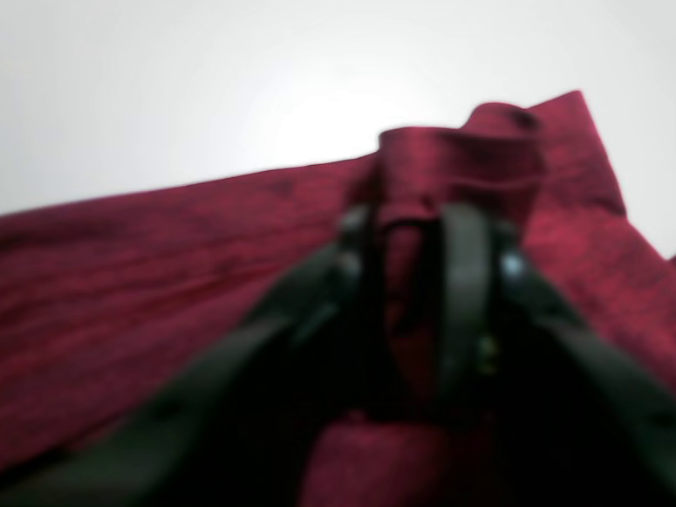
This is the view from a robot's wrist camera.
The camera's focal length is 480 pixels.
the surface at (23, 69) depth from viewpoint	4.6 in.
direct distance the surface at (631, 116)–the surface at (576, 58)	1.0 in.
the surface at (665, 90) distance to camera	5.8 in.
the surface at (23, 69) → the surface at (9, 445) length	3.1 in.
depth to the surface at (631, 116)	5.6 in.
camera-nearest of the surface at (426, 441) and the surface at (576, 58)	The surface at (426, 441).
camera range to the surface at (9, 445)	3.9 in.
camera range to the surface at (63, 132)	4.6 in.
